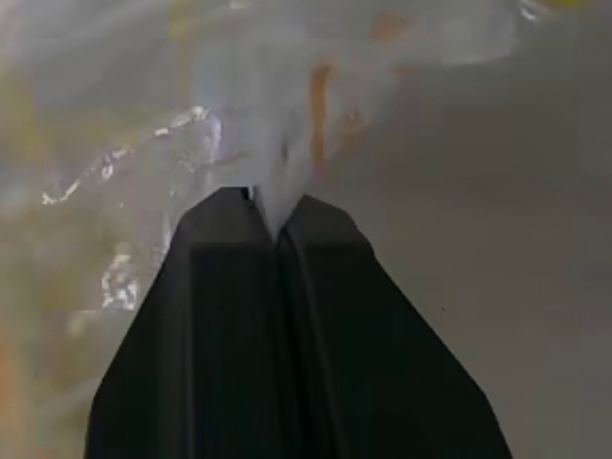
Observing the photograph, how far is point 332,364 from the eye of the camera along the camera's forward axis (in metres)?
0.068

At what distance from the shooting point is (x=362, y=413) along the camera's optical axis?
0.065 metres

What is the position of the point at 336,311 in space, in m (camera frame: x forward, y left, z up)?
(0.073, -0.002, -0.007)

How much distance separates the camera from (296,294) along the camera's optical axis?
0.248 feet

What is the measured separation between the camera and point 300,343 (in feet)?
0.233

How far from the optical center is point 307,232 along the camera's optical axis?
0.083 meters

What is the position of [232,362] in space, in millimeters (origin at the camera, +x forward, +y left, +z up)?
(66, 6, -10)

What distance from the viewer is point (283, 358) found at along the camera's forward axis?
7.0 centimetres

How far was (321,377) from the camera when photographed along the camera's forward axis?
67 millimetres

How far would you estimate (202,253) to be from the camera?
76mm

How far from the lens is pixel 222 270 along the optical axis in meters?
0.074
